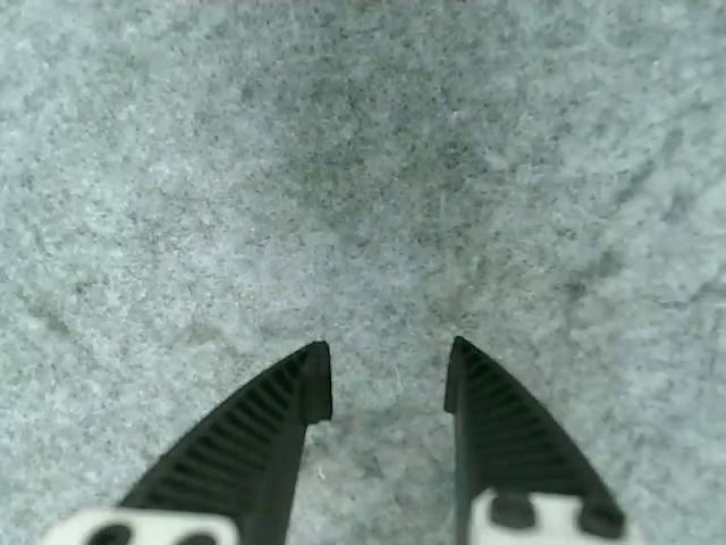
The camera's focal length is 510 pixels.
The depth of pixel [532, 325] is 16.0 centimeters.
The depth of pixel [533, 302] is 15.8 centimeters.
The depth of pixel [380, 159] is 14.6 centimeters.
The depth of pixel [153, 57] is 13.9 centimeters.
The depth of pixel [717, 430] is 17.1 centimeters.
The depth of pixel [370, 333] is 16.2 centimeters.
